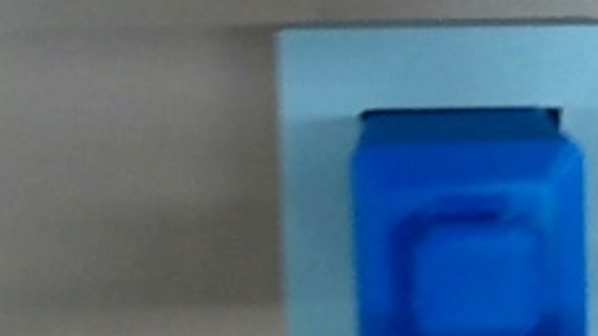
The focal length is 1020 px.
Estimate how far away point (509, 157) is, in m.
0.20
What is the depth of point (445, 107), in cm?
25.4
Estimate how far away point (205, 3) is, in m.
0.33
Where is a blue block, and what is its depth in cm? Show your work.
Location: (467, 194)
Edge pixels: (356, 242), (584, 235)
Span in pixels = √((584 - 356)² + (242 - 235)²) = 228 px
Real span ≈ 4.5 cm
Distance from the camera = focal length · real span / span in pixels = 1020 · 4.5 / 228 = 20.1 cm
